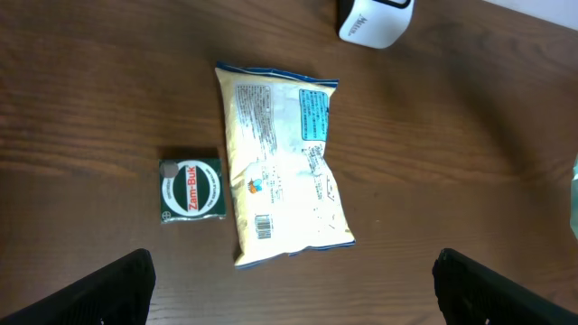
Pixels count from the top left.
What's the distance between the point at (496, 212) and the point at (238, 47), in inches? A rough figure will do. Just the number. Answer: 18
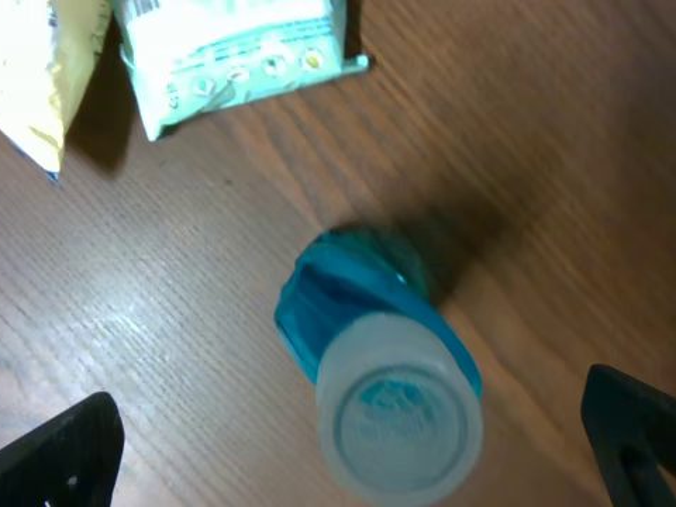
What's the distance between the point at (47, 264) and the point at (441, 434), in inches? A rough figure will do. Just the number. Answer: 10
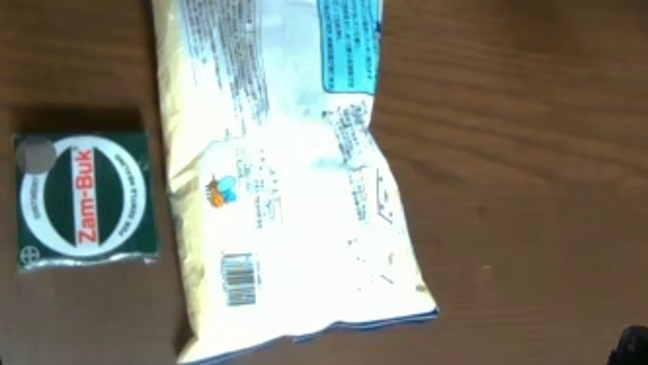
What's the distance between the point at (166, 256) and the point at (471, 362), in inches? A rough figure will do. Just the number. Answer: 8
